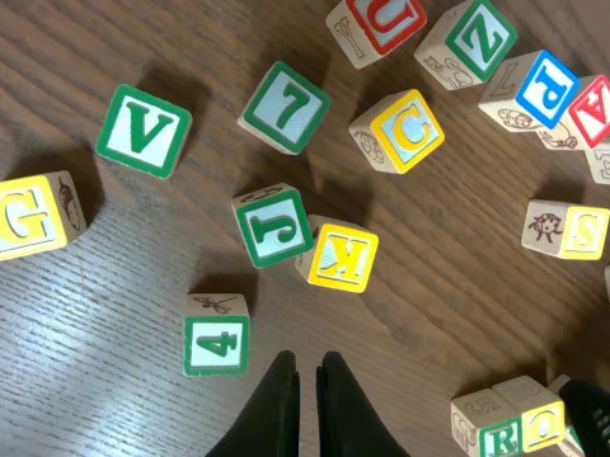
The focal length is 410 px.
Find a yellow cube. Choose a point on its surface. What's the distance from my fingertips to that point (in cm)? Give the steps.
Where the fingertips would meet: pixel (301, 375), depth: about 9.5 cm
Yellow cube: pixel (27, 210), depth: about 16.3 cm
Ahead = object depth - fingertip depth = 16.3 - 9.5 = 6.8 cm
Right of the fingertips: about -11.0 cm
Down from the fingertips: about -4.1 cm
Distance = sqrt(ahead^2 + right^2 + down^2) = sqrt(6.8^2 + (-11.0)^2 + (-4.1)^2) = 13.6 cm
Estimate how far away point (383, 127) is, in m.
0.19
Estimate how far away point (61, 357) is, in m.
0.21
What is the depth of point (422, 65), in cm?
22.1
